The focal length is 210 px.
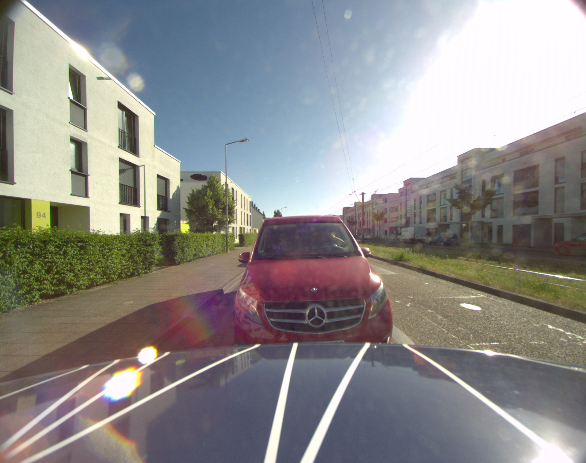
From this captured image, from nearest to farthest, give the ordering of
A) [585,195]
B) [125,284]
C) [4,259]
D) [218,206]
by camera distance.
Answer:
[4,259], [125,284], [218,206], [585,195]

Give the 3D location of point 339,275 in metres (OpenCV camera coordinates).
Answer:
(0.59, 0.56, 2.68)

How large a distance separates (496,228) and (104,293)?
121 feet

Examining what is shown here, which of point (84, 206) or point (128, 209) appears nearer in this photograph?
point (84, 206)

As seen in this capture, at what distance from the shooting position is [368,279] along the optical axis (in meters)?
2.79

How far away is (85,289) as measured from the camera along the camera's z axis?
212 inches

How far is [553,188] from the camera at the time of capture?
20556 millimetres

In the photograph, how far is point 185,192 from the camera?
2320cm

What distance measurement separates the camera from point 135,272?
7.07 meters

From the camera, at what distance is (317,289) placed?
2307mm

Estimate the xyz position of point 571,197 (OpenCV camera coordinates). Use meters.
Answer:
(25.47, -3.05, 19.17)

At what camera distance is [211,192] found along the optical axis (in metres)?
17.5

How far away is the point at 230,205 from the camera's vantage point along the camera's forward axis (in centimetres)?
1801

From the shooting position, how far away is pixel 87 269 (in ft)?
17.9

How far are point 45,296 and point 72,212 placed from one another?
6.74 metres

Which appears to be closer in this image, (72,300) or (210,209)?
(72,300)

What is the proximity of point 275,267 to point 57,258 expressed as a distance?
5.24 m

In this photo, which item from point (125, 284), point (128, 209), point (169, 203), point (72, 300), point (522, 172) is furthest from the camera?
point (522, 172)

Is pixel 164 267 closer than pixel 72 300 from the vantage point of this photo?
No

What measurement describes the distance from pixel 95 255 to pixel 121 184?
24.8ft

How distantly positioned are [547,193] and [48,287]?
35.1 m

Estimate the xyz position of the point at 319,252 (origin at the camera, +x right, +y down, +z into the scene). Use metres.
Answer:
(0.51, 0.40, 4.07)

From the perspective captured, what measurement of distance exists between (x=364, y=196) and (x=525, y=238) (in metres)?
18.0
